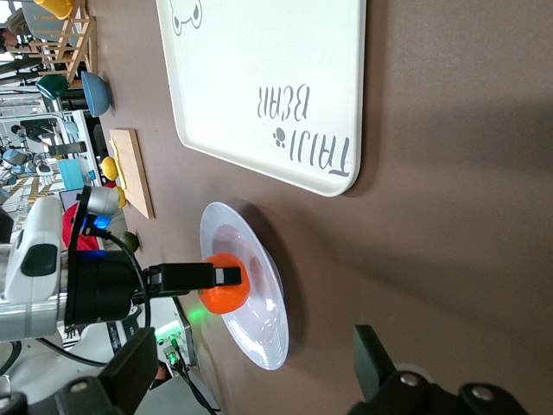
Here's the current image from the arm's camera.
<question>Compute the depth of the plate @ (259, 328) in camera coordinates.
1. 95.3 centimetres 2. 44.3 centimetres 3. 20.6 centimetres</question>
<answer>2</answer>
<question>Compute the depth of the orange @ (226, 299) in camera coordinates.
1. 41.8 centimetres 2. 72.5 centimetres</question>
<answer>1</answer>
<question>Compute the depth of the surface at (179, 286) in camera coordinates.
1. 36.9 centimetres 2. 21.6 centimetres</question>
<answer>1</answer>
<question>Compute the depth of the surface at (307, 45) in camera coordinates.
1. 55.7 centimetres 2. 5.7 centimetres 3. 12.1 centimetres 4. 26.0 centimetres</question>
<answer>4</answer>
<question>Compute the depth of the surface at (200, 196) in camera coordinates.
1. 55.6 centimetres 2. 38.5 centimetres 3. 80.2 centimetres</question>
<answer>1</answer>
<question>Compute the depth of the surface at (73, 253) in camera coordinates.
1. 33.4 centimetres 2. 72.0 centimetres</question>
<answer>1</answer>
